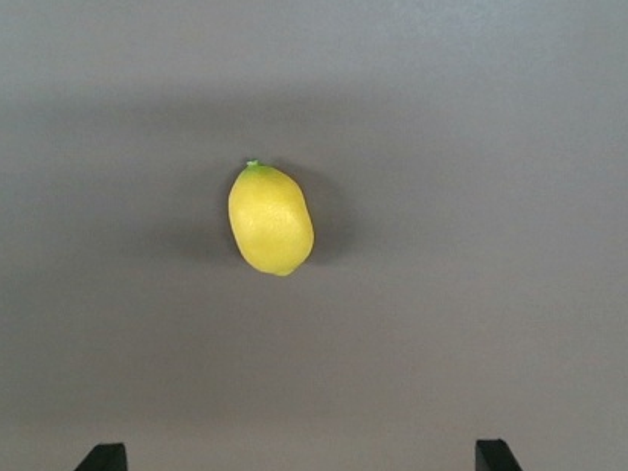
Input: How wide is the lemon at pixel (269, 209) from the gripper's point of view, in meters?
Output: Looks like 0.060 meters.
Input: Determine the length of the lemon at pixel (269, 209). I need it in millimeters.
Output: It measures roughly 96 millimeters.
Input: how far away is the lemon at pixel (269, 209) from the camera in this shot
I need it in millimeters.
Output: Maybe 444 millimeters.
